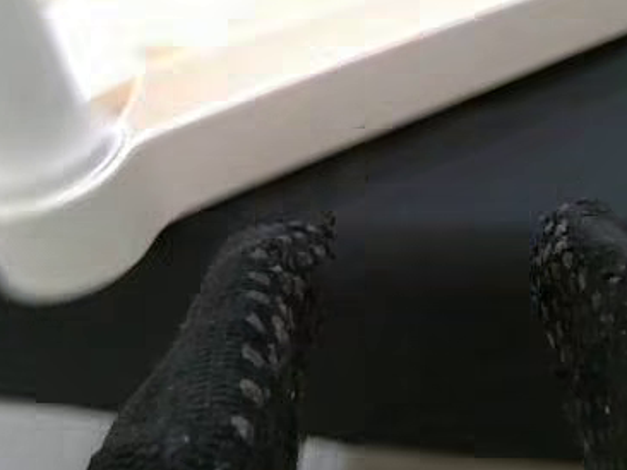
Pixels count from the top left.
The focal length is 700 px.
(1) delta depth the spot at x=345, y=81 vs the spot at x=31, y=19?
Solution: 3.7cm
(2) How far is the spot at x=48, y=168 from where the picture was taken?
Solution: 19.7cm
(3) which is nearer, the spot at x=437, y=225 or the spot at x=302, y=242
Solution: the spot at x=302, y=242
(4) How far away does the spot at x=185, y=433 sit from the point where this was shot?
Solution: 6.1cm
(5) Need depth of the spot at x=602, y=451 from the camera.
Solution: 7.4cm
